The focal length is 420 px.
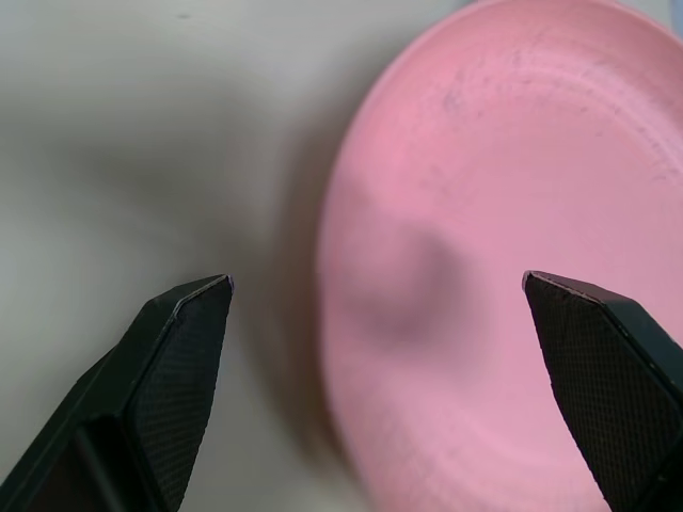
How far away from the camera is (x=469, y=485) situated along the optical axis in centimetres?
12.8

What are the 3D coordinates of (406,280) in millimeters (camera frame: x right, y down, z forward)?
(21, 7, 126)

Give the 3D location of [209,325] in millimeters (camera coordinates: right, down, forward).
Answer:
(-26, 14, 86)

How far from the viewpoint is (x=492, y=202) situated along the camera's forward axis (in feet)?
0.481

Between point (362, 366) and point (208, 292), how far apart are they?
0.168 ft

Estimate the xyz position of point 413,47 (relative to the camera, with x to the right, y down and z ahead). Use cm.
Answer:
(2.5, -6.6, 13.3)

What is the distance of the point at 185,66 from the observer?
0.120m

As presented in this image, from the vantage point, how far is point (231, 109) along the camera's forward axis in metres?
0.123

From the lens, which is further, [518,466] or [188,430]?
[518,466]

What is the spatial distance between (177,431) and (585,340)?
0.074 metres

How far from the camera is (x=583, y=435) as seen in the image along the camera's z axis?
7.7cm

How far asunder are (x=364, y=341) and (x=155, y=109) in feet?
0.281

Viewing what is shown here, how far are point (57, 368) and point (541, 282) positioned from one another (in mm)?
109

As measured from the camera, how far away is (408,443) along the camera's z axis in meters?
0.121

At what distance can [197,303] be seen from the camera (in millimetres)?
80

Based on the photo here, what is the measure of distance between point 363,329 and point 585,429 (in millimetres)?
58

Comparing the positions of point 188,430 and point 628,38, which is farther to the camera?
point 628,38

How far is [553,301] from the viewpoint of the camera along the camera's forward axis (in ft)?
0.293

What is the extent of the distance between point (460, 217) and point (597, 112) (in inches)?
3.34

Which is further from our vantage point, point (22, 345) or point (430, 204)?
point (430, 204)

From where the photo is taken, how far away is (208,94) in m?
0.121
